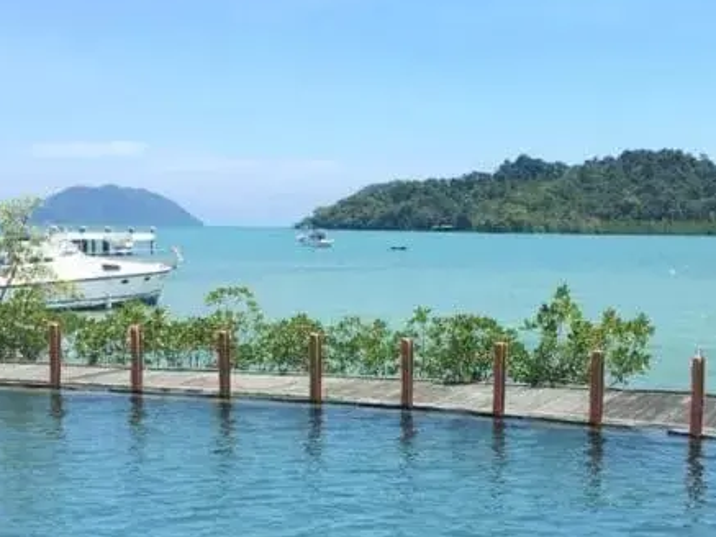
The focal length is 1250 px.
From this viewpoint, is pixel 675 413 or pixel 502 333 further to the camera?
pixel 502 333

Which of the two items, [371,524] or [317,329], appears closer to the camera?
[371,524]

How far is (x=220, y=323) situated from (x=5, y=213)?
7.44m

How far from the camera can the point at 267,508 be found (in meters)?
17.0

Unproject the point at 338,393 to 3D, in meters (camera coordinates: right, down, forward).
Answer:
(-0.40, 2.60, 26.01)

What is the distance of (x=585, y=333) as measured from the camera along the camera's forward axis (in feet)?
87.0

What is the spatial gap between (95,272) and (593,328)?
38.3m

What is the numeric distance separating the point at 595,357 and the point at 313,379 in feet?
20.5

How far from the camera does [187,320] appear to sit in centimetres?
3197

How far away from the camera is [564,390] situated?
84.0 ft

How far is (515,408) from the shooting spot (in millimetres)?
23791

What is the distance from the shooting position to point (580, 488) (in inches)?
700

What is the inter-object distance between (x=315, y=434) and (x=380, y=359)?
674 cm

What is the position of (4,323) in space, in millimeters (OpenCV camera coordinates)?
(-8642, 1417, 32251)

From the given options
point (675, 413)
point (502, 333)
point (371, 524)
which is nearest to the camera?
point (371, 524)

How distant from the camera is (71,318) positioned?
1300 inches

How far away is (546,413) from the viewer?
909 inches

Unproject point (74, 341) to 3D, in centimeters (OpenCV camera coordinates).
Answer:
(-708, 189, 3272)

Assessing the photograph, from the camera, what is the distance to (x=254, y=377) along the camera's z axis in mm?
28287

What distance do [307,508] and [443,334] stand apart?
37.6 ft

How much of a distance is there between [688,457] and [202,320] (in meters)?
14.8

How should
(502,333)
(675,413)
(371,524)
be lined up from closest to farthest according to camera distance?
(371,524) → (675,413) → (502,333)
